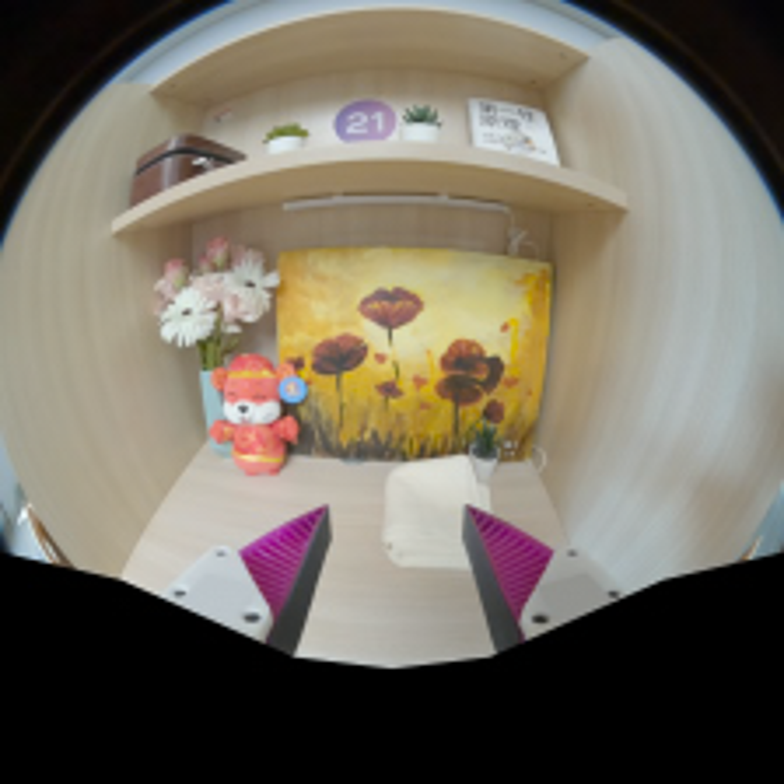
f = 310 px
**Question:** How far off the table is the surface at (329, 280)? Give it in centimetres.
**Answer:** Its height is 33.5 cm.

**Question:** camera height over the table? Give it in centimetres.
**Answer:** The camera is at 39.5 cm.

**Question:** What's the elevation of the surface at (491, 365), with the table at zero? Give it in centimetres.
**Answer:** Its height is 19.6 cm.

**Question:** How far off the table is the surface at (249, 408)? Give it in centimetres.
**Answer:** Its height is 14.8 cm.

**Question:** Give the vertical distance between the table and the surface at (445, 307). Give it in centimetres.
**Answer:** It's 29.2 cm up.

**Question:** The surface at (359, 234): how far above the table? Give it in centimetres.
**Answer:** Its height is 41.5 cm.

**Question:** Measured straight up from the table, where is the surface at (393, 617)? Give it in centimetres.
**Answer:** Its height is 0.0 cm.

